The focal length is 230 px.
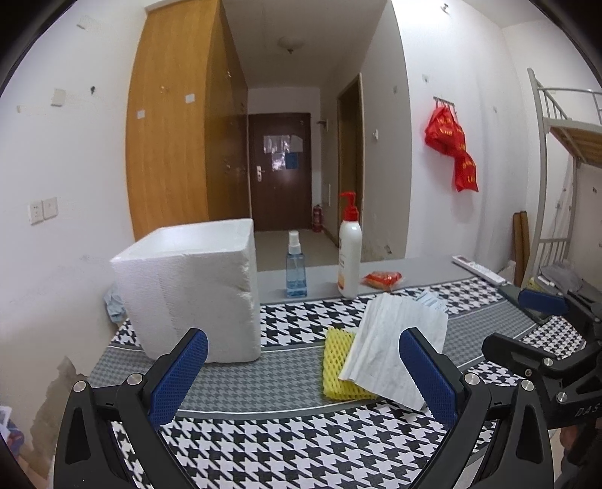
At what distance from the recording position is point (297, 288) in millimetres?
451

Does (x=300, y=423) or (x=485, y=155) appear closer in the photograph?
(x=300, y=423)

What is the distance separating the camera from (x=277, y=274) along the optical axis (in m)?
0.552

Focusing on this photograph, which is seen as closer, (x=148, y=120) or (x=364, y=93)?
(x=148, y=120)

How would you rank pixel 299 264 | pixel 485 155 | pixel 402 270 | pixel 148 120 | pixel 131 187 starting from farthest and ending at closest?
1. pixel 485 155
2. pixel 131 187
3. pixel 148 120
4. pixel 402 270
5. pixel 299 264

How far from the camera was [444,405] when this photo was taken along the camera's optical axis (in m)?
0.061

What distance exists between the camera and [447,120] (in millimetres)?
1065

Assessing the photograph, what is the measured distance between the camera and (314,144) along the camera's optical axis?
3526 mm

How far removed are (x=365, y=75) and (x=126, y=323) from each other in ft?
7.875

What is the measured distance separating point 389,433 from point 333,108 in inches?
133.17

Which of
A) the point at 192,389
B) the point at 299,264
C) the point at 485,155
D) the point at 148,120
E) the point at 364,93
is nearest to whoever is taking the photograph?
the point at 192,389

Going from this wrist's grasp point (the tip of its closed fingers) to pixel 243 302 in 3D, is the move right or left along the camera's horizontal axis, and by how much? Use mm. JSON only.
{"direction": "left", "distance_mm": 67}

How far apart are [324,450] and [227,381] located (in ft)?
0.486

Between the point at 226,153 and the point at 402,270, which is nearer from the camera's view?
the point at 402,270

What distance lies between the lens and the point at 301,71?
2.492 metres

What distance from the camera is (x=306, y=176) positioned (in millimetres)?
3711

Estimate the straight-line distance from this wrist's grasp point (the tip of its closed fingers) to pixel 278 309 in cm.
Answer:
29.5

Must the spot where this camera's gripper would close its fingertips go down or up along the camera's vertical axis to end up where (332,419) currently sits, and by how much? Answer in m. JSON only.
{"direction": "down", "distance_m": 0.134}

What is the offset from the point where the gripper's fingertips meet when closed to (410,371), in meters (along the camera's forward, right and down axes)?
(-0.038, 0.051, 0.017)

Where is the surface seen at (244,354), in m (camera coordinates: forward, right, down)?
(0.282, -0.077, 0.123)

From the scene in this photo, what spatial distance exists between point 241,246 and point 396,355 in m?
0.208

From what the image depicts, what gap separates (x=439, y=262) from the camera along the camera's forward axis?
1.971 ft

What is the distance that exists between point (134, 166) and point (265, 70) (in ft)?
8.248

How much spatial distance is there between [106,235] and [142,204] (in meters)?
0.348

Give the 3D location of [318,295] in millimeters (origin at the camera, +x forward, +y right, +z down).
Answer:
(459, 30, 67)

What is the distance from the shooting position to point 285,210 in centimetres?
386.6

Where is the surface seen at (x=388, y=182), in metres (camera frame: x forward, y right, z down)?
(1.595, 0.649, -0.597)
